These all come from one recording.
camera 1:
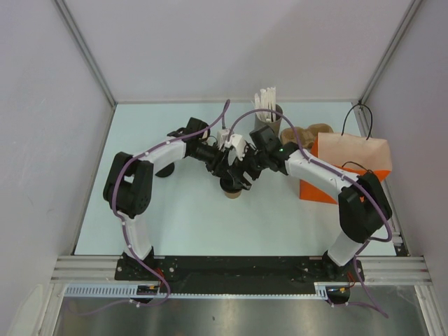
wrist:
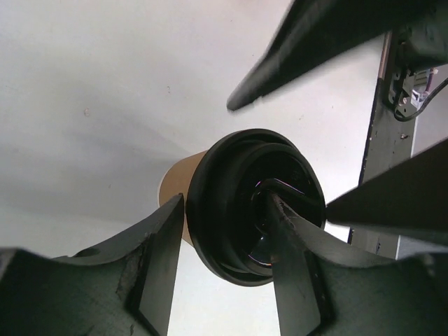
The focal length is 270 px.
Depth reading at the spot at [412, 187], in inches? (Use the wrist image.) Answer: About 5 inches.
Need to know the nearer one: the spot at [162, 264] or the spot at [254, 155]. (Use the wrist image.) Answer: The spot at [162, 264] is nearer.
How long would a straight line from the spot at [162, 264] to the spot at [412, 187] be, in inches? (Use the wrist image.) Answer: They're about 4 inches apart.
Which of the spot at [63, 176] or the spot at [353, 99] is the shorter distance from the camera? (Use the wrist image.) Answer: the spot at [63, 176]
